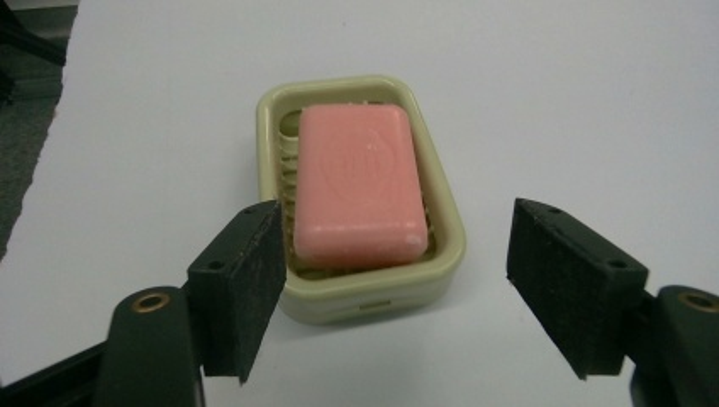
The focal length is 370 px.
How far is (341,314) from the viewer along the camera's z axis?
160mm

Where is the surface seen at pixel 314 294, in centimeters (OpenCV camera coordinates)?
(-1.8, 3.5, 14.3)

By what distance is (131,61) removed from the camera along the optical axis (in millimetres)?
252

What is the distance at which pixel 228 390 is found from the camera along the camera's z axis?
15.2 centimetres

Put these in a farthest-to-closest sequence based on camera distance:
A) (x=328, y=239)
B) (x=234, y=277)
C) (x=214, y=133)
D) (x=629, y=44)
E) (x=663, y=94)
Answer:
(x=629, y=44) > (x=663, y=94) > (x=214, y=133) > (x=328, y=239) > (x=234, y=277)

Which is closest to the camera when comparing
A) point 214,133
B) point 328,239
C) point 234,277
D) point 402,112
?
point 234,277

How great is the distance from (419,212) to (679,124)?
21.3cm

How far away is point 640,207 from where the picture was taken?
8.09 inches

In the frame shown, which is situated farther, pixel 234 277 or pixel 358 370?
pixel 358 370

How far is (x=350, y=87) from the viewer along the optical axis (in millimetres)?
202

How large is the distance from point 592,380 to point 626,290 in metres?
0.122

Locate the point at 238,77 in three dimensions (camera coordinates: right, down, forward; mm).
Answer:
(-82, -85, 247)

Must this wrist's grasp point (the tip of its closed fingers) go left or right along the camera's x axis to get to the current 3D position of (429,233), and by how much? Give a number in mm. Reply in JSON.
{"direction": "right", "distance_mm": 23}

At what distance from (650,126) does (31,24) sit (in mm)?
1451

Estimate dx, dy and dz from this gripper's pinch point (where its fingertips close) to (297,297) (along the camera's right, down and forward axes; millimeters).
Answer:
(-34, 29, 31)

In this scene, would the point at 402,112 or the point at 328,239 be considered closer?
the point at 328,239

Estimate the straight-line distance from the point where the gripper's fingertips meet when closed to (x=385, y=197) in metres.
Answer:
0.037

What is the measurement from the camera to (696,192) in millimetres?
212

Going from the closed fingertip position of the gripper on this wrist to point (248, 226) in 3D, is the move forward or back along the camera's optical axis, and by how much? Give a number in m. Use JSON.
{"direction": "back", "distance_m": 0.028}

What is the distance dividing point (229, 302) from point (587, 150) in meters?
0.234

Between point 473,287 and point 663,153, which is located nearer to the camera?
point 473,287

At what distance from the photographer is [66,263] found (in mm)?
177

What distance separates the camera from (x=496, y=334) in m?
0.167

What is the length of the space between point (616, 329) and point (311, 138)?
131mm

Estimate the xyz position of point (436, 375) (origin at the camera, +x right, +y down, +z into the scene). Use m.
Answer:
(0.033, 0.074, 0.158)

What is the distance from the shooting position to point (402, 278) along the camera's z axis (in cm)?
14.7

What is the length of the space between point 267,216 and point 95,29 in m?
0.280
